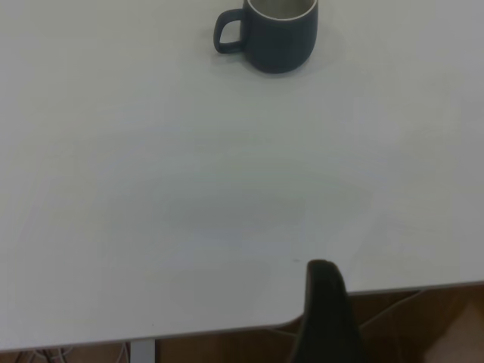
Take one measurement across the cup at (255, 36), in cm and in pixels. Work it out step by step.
Actual size ~ 12.0 cm
Endpoints: (213, 36), (315, 36)
Size in the image = 315 - 213 = 102 px
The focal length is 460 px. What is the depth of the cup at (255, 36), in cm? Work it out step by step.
Depth = focal length * actual size / size in the image = 460 * 12.0 / 102 = 54.1 cm
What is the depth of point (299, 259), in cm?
47.4
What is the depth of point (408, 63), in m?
0.581
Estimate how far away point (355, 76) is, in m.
0.571
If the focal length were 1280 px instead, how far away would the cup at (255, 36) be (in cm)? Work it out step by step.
Depth = focal length * actual size / size in the image = 1280 * 12.0 / 102 = 150.6 cm
